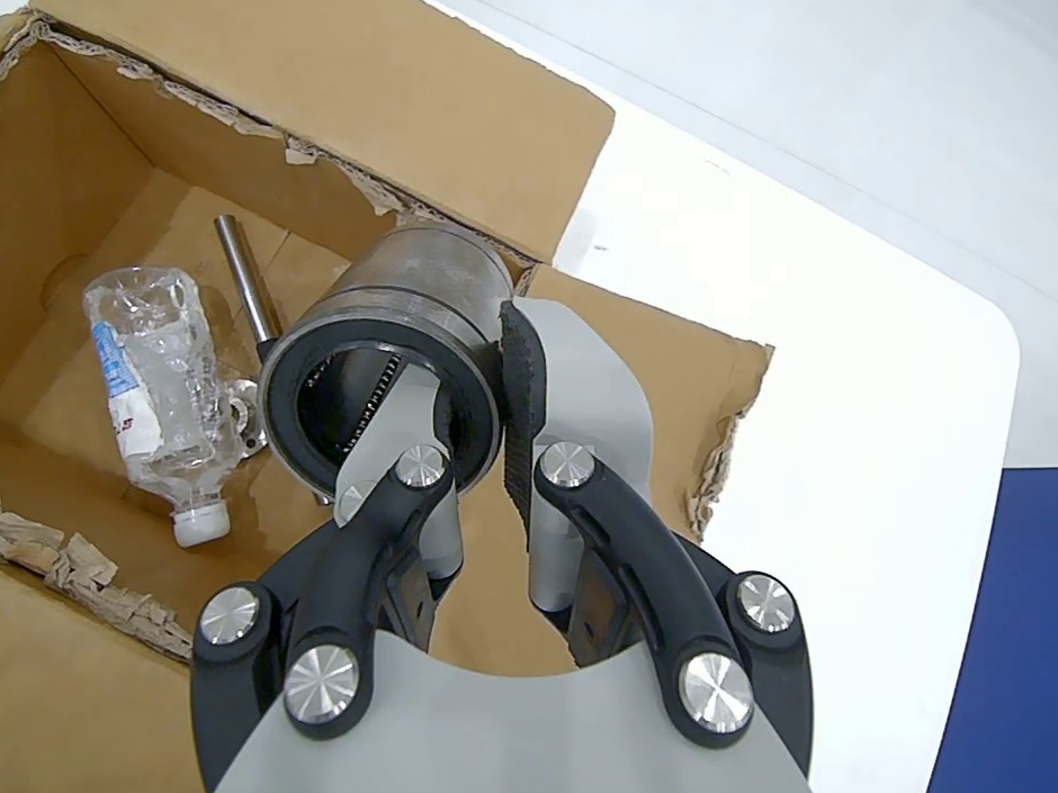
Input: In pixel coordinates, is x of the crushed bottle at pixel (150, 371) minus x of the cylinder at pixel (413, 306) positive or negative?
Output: negative
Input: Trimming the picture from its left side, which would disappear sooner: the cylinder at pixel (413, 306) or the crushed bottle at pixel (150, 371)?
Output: the crushed bottle
